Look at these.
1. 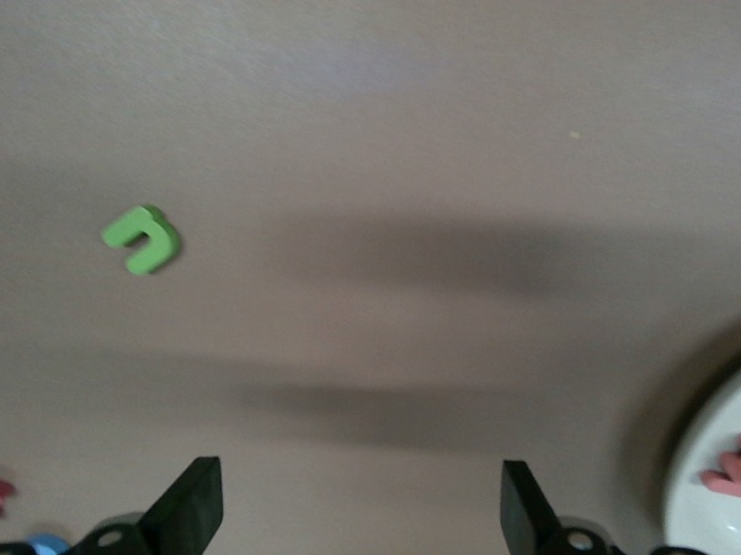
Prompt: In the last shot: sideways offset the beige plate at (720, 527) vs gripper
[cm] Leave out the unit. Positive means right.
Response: 19.3

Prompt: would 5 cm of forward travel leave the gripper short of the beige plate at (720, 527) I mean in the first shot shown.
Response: Yes.

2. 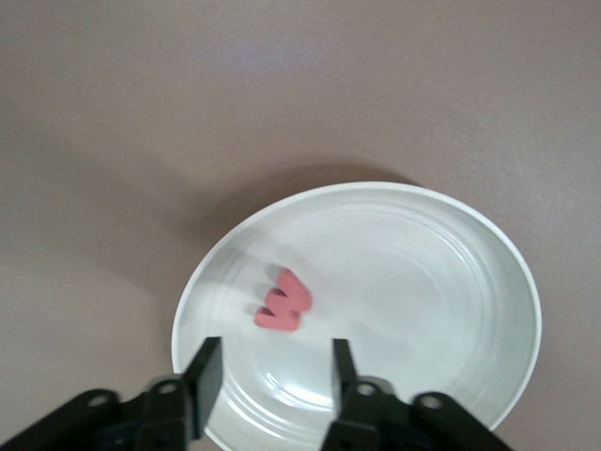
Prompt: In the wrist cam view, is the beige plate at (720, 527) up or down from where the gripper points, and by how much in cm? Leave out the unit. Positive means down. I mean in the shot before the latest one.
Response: 8.1

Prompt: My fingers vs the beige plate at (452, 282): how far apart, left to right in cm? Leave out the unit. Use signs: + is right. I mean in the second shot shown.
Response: 9.4

